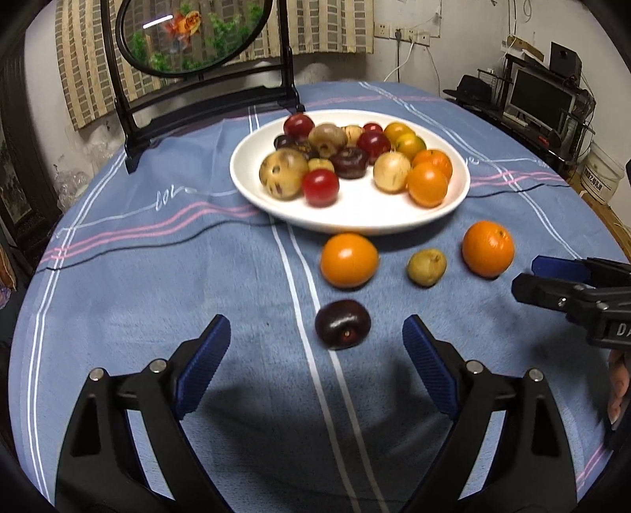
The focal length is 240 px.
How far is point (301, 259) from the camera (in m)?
0.18
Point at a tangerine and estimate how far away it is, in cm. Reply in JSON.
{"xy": [488, 248], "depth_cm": 14.3}
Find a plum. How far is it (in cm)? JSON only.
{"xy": [342, 323], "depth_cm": 12.5}
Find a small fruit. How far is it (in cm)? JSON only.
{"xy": [427, 267], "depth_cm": 14.7}
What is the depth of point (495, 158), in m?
0.28
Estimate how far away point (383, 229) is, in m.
0.16
